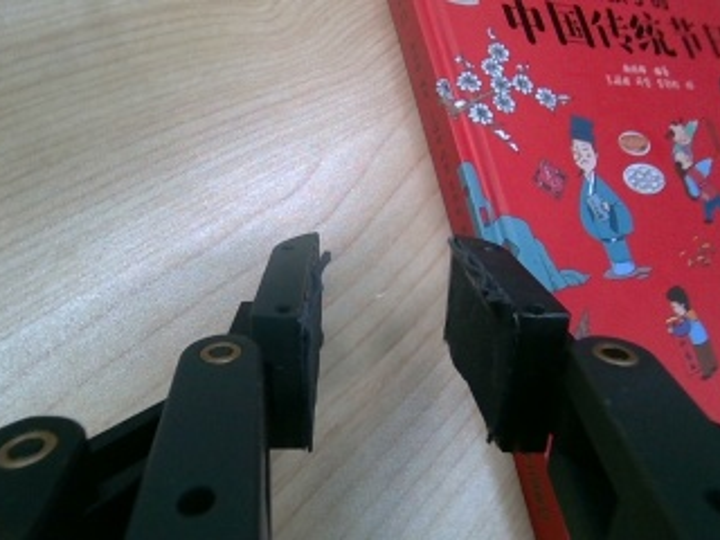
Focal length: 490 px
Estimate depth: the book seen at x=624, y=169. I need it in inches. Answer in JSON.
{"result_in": 5.9}
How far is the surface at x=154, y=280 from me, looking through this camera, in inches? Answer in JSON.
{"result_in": 4.0}
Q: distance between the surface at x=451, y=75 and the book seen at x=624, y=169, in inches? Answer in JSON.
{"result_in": 2.4}
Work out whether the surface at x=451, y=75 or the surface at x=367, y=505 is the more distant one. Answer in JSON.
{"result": "surface at x=451, y=75"}
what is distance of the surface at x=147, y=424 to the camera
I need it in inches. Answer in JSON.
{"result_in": 2.6}
